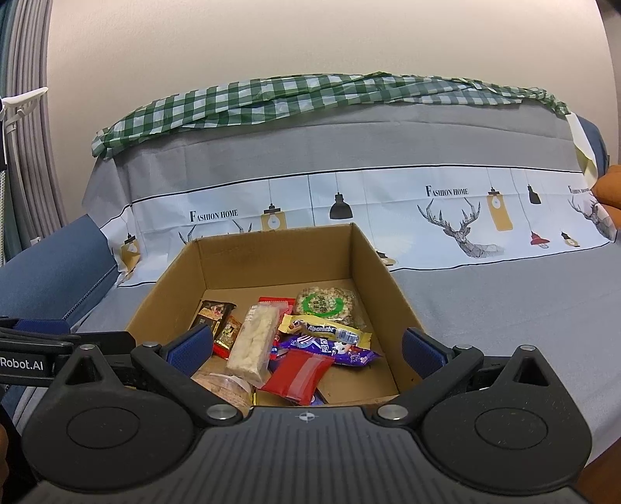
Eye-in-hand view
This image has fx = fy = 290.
> Compute the depth of the open cardboard box located at (x=271, y=256) in camera coordinates.
approx. 48.4 centimetres
> Compute the depth of the long white bar located at (x=254, y=345) in camera coordinates.
approx. 29.1 centimetres
> Compute the depth of the yellow candy roll located at (x=325, y=330) in camera coordinates.
approx. 34.2 centimetres
> Compute the depth of the round green-label rice cake located at (x=324, y=304) in camera coordinates.
approx. 39.3 centimetres
> Compute the depth of the red pack located at (x=299, y=373) in camera coordinates.
approx. 26.8 centimetres
> Compute the depth of the dark chocolate bar located at (x=211, y=314) in camera coordinates.
approx. 39.9 centimetres
